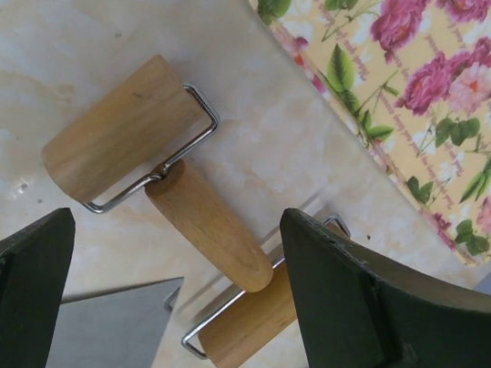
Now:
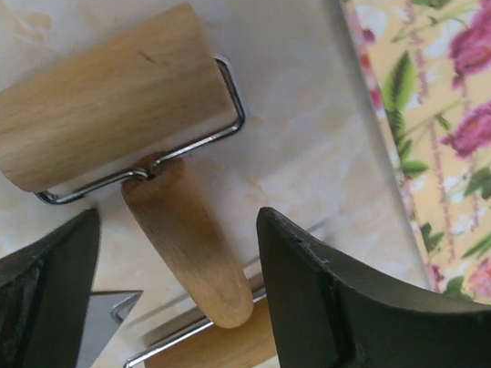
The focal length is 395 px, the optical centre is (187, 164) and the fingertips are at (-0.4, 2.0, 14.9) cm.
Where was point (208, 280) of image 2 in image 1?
[225, 248]
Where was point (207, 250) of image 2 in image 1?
[217, 223]
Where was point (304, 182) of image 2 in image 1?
[290, 163]
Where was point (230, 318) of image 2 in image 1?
[254, 282]
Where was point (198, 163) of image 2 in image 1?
[199, 163]
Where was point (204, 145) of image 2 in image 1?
[195, 147]
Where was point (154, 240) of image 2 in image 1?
[177, 225]
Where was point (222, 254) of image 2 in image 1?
[232, 226]
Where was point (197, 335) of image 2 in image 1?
[233, 305]
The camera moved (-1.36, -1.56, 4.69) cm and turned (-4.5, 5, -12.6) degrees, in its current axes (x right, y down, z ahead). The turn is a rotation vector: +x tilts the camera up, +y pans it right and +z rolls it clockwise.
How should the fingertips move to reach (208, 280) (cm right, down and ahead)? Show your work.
Same point in image 1: (225, 248)
Lens distortion: small
Corrected for the turn = (225, 248) rotated by (4.5, -5, 12.6) degrees = (175, 218)
Parallax in y = 218 - 280 = -62 px
Pixels from centre = 218 - 164 = 54 px
Depth = (focal length * move down - pixels from centre * move ahead) / parallax = (395 * (-1.56) - 54 * 4.69) / (-62) = (-616.2 - 253.26) / (-62) = -869.46 / (-62) = 14.0 cm
Right of the camera = (x - centre x) * depth / focal length = (208 - 187) * 14.0 / 395 = 0.7 cm
Down from the camera = (y - centre y) * depth / focal length = (280 - 164) * 14.0 / 395 = 4.1 cm
Offset = (right, down, depth) - fingertips = (0.7, 4.1, 14.0) - (-0.4, 2.0, 14.9) = (1.1, 2.1, -0.9) cm
Between the fingers? yes
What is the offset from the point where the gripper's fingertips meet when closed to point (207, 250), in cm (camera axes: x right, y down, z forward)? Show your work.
Same point in image 1: (217, 223)
Lens distortion: small
Corrected for the turn = (217, 223) rotated by (4.5, -5, 12.6) degrees = (173, 193)
Parallax in y = 193 - 250 = -57 px
Pixels from centre = 193 - 164 = 29 px
Depth = (focal length * move down - pixels from centre * move ahead) / parallax = (395 * (-1.56) - 29 * 4.69) / (-57) = (-616.2 - 136.01) / (-57) = -752.21 / (-57) = 13.2 cm
Right of the camera = (x - centre x) * depth / focal length = (207 - 187) * 13.2 / 395 = 0.7 cm
Down from the camera = (y - centre y) * depth / focal length = (250 - 164) * 13.2 / 395 = 2.9 cm
Offset = (right, down, depth) - fingertips = (0.7, 2.9, 13.2) - (-0.4, 2.0, 14.9) = (1.1, 0.9, -1.7) cm
Between the fingers? yes
